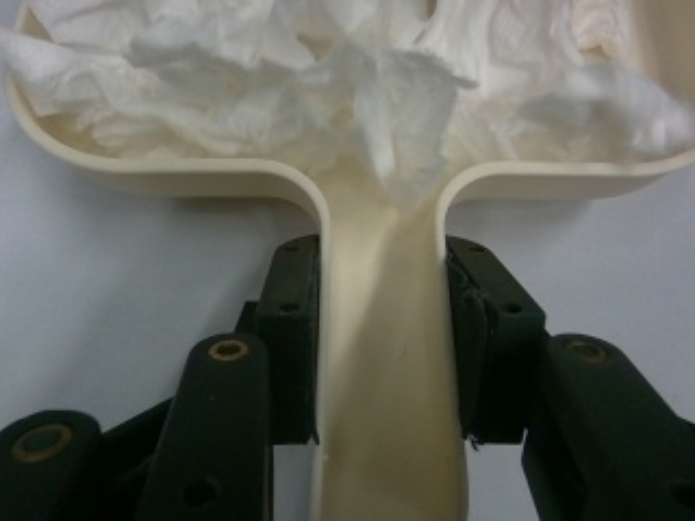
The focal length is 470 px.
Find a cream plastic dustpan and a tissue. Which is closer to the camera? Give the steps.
Cream plastic dustpan: pixel (389, 454), depth ≈ 8.4 cm
Tissue: pixel (407, 90), depth ≈ 11.0 cm
Compare the depths: 8.4 < 11.0
Closer: cream plastic dustpan
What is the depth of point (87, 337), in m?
0.124
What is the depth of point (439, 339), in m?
0.088
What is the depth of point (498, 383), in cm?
7.2
